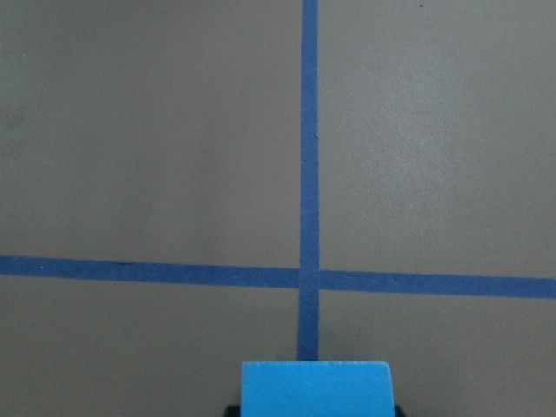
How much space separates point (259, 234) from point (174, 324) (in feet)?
0.199

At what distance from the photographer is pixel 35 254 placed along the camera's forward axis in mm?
209

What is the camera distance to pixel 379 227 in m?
0.209

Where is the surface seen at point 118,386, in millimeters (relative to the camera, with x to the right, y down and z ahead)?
(-74, 83, 184)

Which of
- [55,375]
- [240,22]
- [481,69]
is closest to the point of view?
[55,375]

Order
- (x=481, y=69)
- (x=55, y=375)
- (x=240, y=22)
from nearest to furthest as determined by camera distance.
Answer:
(x=55, y=375), (x=481, y=69), (x=240, y=22)

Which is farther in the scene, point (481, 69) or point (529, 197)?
point (481, 69)

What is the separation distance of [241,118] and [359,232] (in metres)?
0.095

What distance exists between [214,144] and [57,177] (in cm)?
9.0

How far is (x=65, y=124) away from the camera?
23.8 centimetres

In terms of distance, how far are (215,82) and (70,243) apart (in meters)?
0.124

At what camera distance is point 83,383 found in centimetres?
18.5

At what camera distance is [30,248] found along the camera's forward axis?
0.210m

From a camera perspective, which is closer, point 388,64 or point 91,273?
point 91,273

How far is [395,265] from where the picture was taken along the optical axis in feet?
0.660

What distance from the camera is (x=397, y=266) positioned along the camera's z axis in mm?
201

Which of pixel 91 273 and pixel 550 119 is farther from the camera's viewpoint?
pixel 550 119

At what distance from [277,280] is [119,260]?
3.24 inches

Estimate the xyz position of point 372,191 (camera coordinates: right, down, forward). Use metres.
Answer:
(0.051, -0.008, 0.216)

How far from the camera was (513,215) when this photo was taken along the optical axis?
0.209 metres

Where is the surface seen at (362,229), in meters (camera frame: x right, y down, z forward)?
(0.044, 0.012, 0.209)

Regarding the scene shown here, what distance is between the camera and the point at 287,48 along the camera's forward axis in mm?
255

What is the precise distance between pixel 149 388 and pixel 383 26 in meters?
0.249
